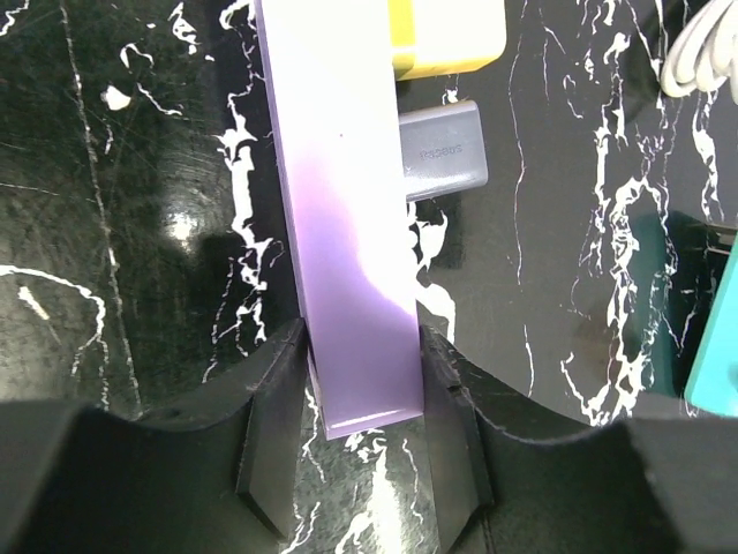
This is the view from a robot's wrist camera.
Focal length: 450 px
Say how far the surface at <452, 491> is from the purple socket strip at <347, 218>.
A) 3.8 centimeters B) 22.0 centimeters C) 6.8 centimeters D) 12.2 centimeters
C
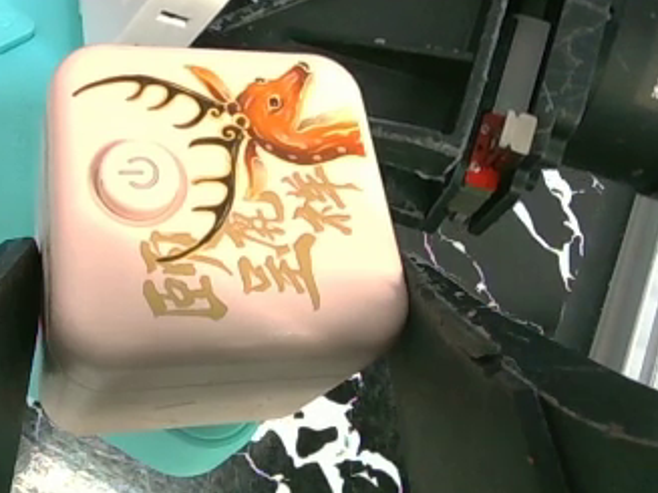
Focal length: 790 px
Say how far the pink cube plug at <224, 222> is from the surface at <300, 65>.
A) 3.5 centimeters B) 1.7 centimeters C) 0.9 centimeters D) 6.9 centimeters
A
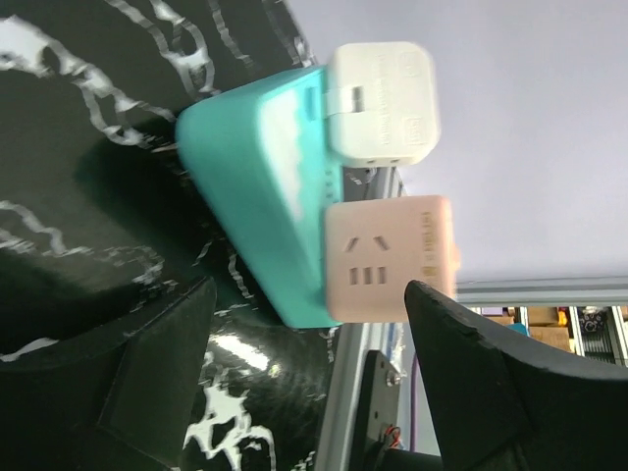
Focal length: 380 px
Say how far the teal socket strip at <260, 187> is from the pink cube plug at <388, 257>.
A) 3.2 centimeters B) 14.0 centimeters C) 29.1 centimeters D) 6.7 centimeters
D
